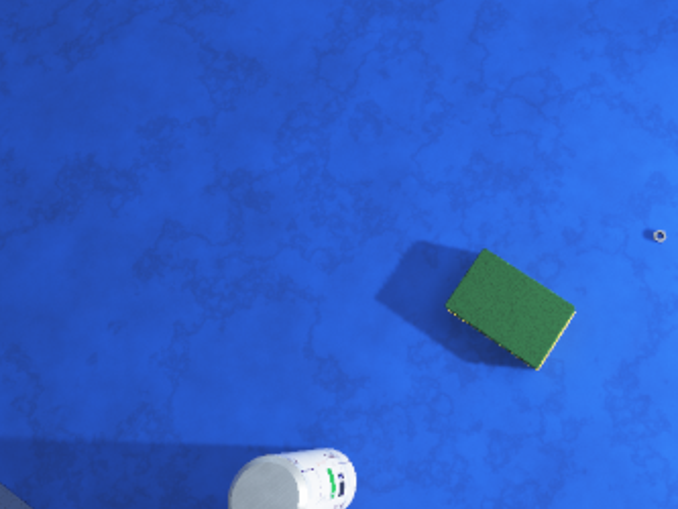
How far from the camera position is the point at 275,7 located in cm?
75.8

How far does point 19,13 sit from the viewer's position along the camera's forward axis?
2.738ft

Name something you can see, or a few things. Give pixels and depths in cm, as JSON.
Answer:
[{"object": "can", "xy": [290, 493], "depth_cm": 51.8}]

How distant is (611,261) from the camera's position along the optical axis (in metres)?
0.617

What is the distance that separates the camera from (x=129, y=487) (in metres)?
0.693
